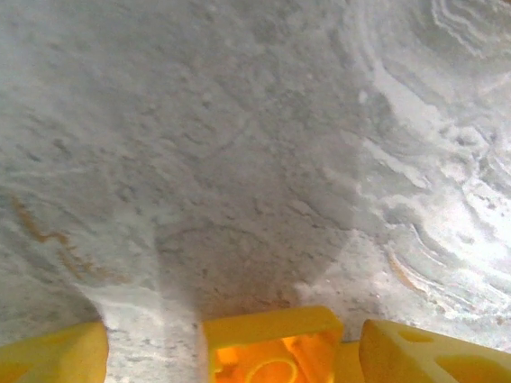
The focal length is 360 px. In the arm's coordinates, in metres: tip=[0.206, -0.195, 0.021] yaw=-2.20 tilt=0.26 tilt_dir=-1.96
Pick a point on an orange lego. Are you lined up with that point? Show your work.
Orange lego: at (265, 376)
Where the gripper would land: (231, 340)
Offset right in the picture: about 0.007 m
Offset up in the picture: about -0.008 m
Picture right, in the arm's axes = (cos(yaw), sin(yaw)) = (cos(-2.20), sin(-2.20)) = (-0.589, -0.808)
Picture up, in the arm's axes = (-sin(yaw), cos(yaw)) = (0.808, -0.589)
Move = offset right * picture right + offset up * picture up = 0.007 * (-0.589, -0.808) + (-0.008) * (0.808, -0.589) = (-0.011, -0.001) m
New position = tip + move = (0.206, -0.195) + (-0.011, -0.001) = (0.195, -0.196) m
Distance to move = sqrt((-0.011)^2 + (-0.001)^2) = 0.011 m
Lined up (within 0.02 m)? 0.011 < 0.02, so yes
